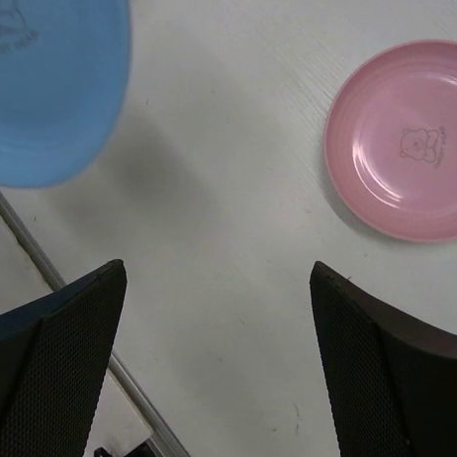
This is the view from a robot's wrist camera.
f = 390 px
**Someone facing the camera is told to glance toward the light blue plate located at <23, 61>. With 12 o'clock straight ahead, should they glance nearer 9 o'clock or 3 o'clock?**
3 o'clock

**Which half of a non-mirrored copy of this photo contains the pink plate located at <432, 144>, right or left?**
right

